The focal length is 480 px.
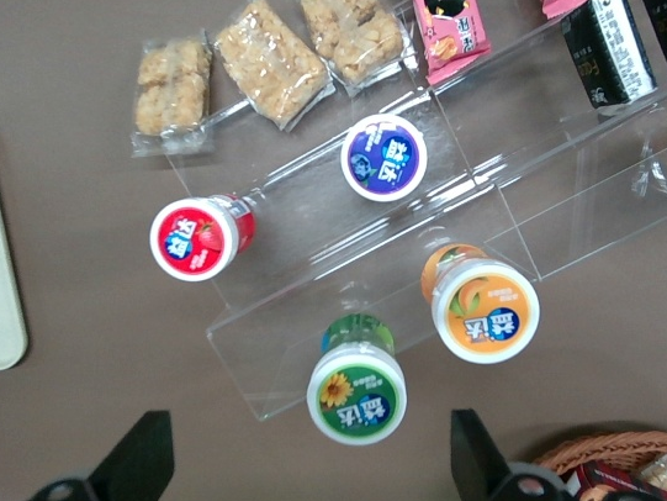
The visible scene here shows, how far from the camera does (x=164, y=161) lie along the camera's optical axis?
1.566 feet

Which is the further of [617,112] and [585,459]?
[585,459]

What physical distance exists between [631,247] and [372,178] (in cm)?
32.1

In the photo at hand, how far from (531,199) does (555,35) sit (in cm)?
15.3

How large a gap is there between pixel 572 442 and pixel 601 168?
0.283 meters

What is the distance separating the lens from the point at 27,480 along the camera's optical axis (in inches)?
21.31

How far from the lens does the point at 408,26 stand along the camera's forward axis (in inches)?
16.92

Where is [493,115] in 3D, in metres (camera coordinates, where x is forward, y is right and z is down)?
(0.450, 0.154, -0.129)

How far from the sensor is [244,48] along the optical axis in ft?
1.411

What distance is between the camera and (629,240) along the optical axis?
1.516ft

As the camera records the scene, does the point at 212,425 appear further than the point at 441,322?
Yes

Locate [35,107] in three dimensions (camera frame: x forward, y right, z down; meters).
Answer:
(0.476, -0.296, -0.142)

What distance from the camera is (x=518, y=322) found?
247 mm

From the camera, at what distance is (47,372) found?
51.9 centimetres

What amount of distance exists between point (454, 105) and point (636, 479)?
1.309 ft

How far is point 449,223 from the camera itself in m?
0.325

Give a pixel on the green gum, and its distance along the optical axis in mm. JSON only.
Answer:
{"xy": [355, 395], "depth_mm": 258}

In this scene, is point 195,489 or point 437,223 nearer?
point 437,223
